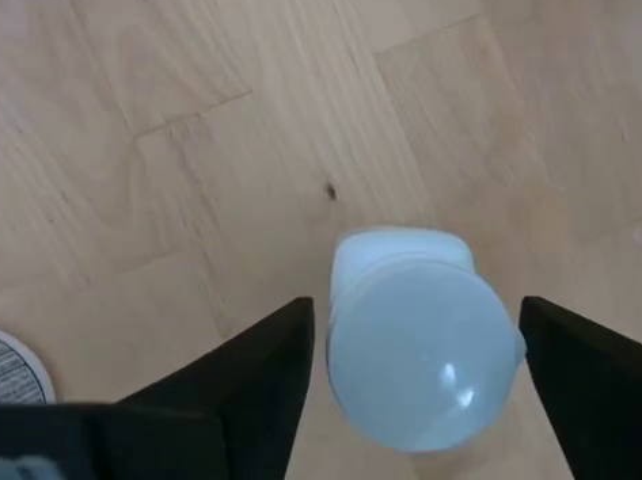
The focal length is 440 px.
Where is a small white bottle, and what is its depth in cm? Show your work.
Location: (421, 341)
Opposite edges: (327, 340), (523, 340)
Size in pixels = 523 - 327 = 196 px
Physical size ~ 4.0 cm
Depth = focal length * physical size / size in pixels = 440 * 4.0 / 196 = 9.0 cm
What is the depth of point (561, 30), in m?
0.173
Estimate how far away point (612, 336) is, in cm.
8.2
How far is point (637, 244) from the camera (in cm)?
18.0
